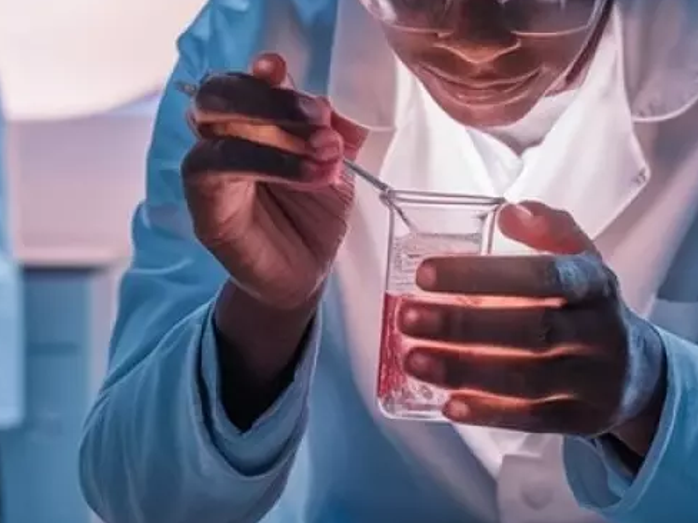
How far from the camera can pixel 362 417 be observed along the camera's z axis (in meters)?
1.72

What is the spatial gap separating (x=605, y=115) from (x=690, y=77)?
81mm

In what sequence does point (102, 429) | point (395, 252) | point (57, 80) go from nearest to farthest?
1. point (395, 252)
2. point (102, 429)
3. point (57, 80)

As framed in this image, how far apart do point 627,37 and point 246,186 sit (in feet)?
1.60

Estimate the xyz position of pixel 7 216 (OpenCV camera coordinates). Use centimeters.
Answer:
(-87, -11, 485)

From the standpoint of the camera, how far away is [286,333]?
1.41 meters

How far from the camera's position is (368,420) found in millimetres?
1713

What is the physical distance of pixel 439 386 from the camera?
1.20 m

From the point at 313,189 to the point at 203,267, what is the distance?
35cm

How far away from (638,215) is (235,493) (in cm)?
45

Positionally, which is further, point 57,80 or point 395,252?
point 57,80

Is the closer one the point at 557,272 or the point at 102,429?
the point at 557,272

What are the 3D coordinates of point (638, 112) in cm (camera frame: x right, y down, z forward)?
(24, -13, 164)

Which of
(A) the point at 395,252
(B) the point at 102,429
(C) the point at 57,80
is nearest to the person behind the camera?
(A) the point at 395,252

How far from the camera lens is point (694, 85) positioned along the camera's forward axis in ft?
5.30

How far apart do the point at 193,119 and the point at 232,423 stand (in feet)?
0.94

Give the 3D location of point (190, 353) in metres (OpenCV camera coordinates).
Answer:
(-0.12, 0.07, 1.43)

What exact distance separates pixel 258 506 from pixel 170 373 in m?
0.13

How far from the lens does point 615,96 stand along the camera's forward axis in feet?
5.43

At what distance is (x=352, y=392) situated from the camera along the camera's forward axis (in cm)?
173

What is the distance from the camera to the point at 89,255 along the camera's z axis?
549 centimetres

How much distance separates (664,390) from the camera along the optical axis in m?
1.36

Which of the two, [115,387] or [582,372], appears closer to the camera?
[582,372]
